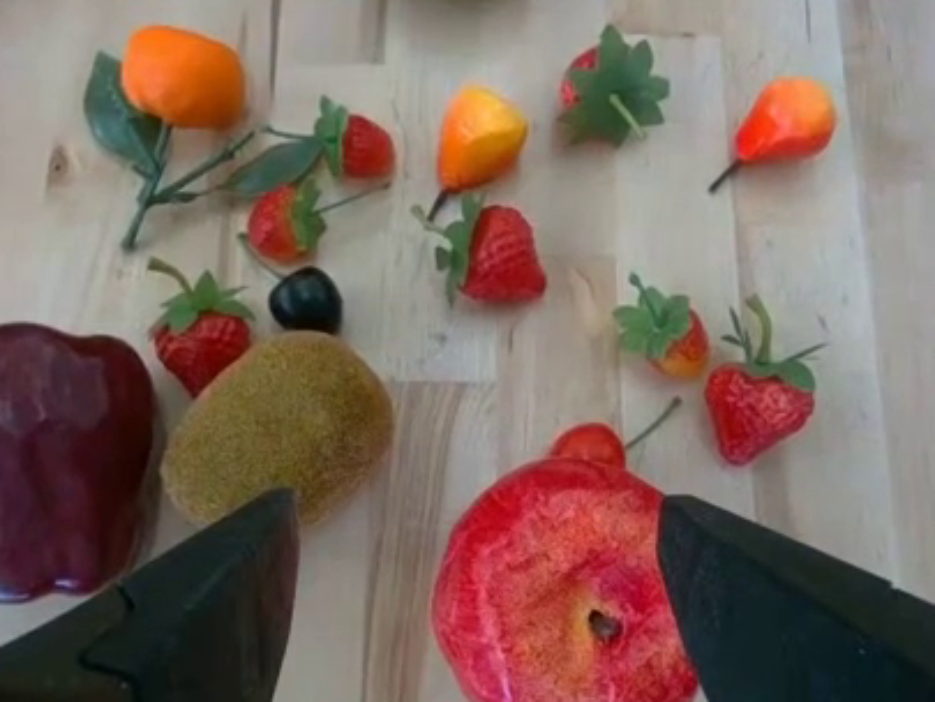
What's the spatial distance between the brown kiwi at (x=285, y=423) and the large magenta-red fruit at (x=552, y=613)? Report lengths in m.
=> 0.089m.
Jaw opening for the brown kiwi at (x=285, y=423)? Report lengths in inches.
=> 2.6in.
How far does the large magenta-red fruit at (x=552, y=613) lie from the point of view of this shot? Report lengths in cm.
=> 18.4cm.
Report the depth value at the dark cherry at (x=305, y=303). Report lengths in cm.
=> 25.4cm.
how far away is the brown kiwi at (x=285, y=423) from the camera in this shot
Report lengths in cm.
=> 21.2cm.
